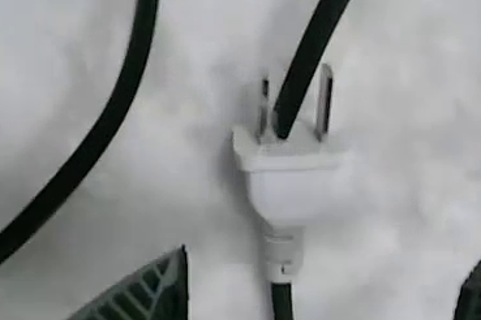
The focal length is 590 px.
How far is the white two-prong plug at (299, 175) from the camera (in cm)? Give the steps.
Physical span ≈ 1.9 cm
Endpoints: (247, 185), (339, 168)
Span in pixels = √((339 − 247)² + (185 − 168)²) = 94 px
Distance = focal length × physical span ÷ span in pixels = 590 × 1.9 ÷ 94 = 11.9 cm
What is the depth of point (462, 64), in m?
0.125
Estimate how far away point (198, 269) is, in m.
0.143
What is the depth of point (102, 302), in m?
0.102
